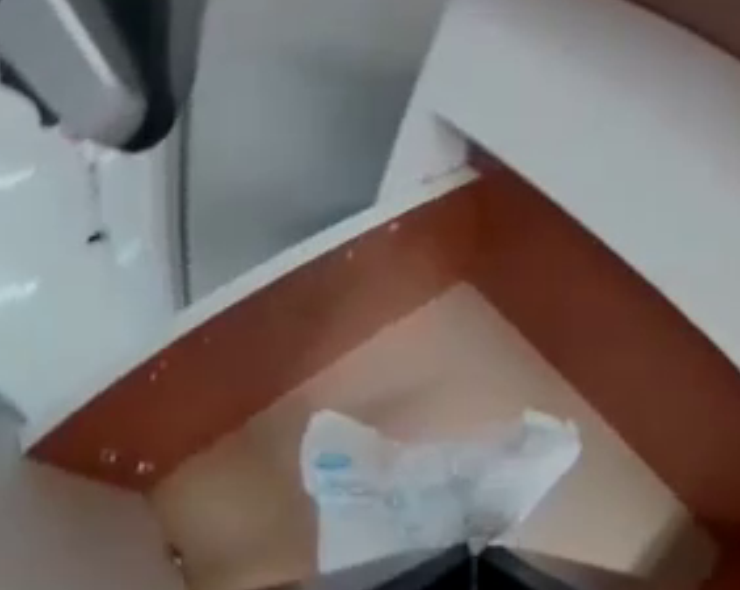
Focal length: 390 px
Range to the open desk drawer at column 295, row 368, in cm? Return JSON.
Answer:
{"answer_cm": 25.5}
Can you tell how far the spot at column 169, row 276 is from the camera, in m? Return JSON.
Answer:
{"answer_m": 0.605}
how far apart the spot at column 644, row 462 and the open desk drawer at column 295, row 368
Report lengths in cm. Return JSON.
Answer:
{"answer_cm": 23.8}
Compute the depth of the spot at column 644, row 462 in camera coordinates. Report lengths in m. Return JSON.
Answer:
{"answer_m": 0.196}
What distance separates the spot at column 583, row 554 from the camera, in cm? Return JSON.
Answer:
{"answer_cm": 17.7}
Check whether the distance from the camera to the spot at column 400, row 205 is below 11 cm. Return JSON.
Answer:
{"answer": false}
